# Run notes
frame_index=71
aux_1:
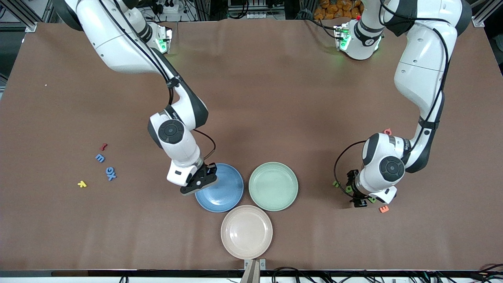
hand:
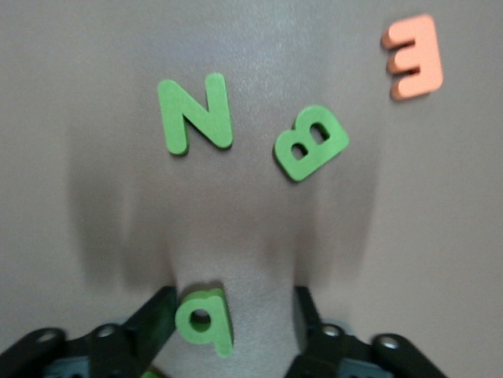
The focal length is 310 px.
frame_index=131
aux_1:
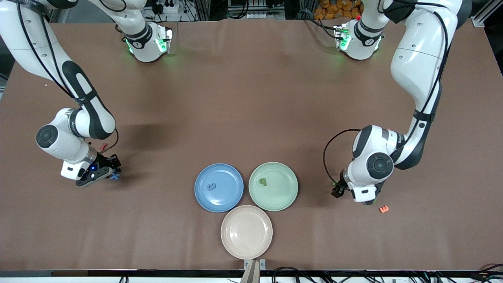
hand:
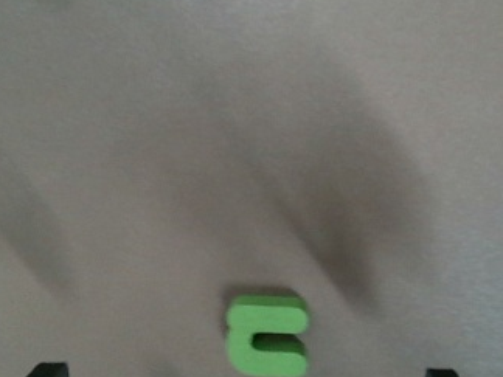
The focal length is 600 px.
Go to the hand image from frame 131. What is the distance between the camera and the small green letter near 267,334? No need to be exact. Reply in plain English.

8in, roughly.

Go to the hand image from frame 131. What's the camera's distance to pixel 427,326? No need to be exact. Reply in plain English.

7in, roughly.

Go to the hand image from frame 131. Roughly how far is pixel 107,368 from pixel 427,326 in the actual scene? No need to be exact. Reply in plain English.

About 4in, straight-line.

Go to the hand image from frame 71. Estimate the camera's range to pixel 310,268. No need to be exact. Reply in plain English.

6in or so.

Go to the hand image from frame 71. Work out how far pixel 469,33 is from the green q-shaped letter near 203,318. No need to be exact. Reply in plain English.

Around 7in, point to point.

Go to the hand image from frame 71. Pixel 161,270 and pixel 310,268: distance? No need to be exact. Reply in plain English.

Looks like 3in.

